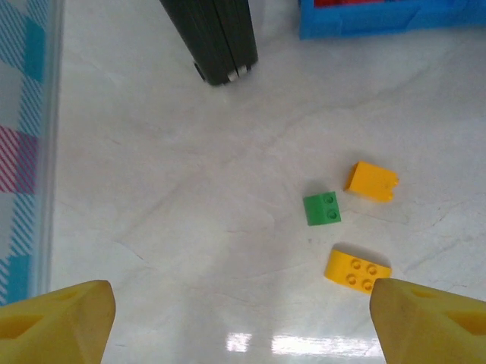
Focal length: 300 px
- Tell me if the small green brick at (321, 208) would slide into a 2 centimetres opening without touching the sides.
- No
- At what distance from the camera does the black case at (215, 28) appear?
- 25.0 centimetres
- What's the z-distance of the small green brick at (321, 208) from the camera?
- 30.6 centimetres
